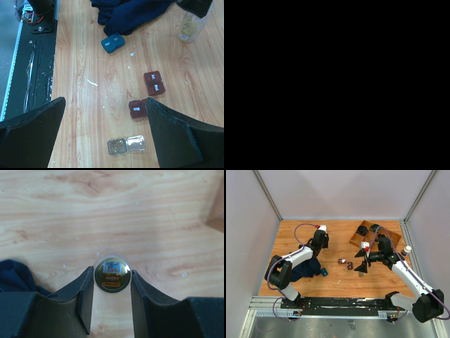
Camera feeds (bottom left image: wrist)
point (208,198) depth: 10.7 inches
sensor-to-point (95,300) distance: 9.6 inches
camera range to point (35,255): 9.8 inches
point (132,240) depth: 10.2 inches
